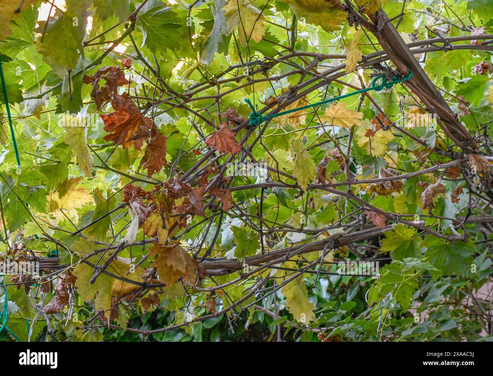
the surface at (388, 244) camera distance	222 cm.
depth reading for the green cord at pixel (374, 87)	174 cm.
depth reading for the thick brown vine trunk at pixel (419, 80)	176 cm.
